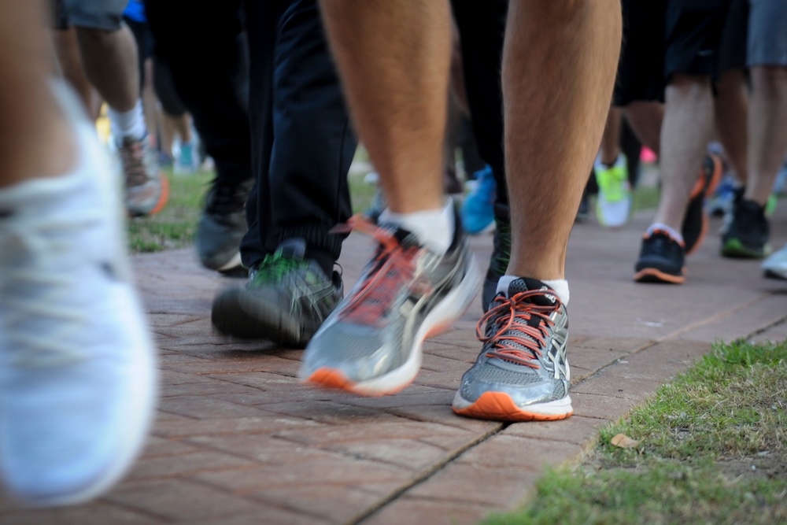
dist the shoelace at column 379, row 272 to the white sock at column 426, row 226, in meters? 0.07 meters or so.
How far should the jaws open to grab the white sneaker at column 613, row 194, in meters? About 0.09 meters.
Which of the two, the white sneaker at column 613, row 194 or the white sock at column 426, row 226, is further from the camera? My answer is the white sneaker.
How far is the white sneaker at column 613, row 194 located from the orange and gray running sneaker at column 392, row 313, in meters? The distance is about 2.44 meters.
